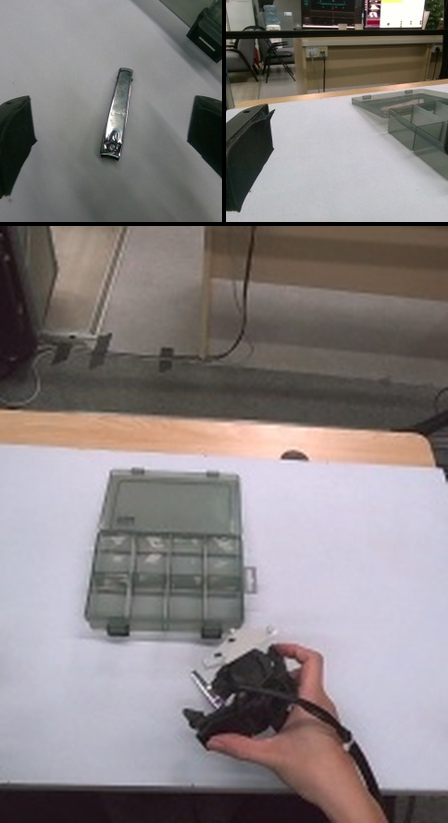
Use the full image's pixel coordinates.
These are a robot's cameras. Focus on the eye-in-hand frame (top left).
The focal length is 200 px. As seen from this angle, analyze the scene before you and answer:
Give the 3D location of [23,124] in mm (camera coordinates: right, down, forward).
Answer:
(-38, 6, 84)

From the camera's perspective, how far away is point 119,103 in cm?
12.3

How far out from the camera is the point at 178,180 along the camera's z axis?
116 millimetres

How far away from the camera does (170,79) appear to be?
0.431 ft

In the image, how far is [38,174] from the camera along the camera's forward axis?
0.114 m

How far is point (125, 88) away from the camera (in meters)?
0.125

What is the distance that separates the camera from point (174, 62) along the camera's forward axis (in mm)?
134

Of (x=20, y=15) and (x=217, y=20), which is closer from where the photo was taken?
(x=217, y=20)

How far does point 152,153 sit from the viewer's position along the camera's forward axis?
0.119 metres

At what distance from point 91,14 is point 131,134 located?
3.49 inches

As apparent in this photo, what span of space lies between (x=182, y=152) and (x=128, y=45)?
0.076 metres

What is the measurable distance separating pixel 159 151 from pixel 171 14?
9.5cm

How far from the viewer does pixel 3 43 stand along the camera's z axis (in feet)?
0.440

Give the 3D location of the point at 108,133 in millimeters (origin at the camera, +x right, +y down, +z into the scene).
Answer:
(-1, 13, 116)

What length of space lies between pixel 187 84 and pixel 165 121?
29mm

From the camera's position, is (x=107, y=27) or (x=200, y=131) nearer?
(x=200, y=131)
